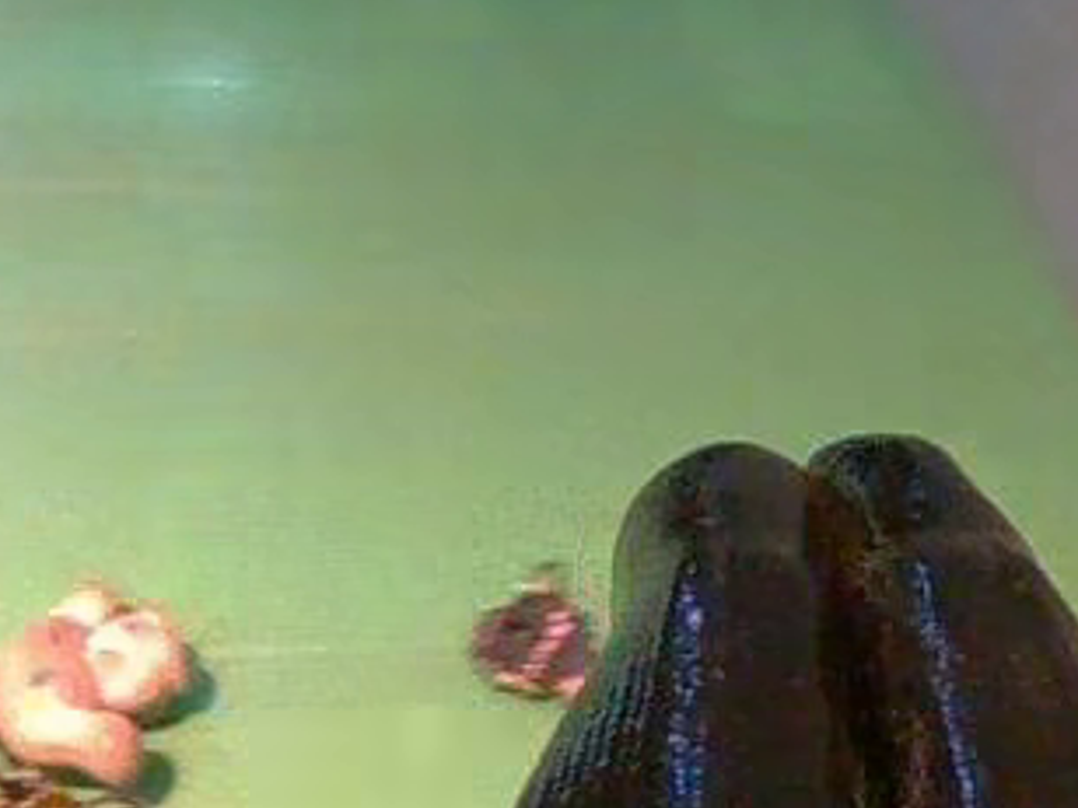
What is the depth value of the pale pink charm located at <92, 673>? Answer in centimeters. about 28.3 cm
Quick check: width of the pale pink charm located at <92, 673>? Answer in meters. about 0.032 m
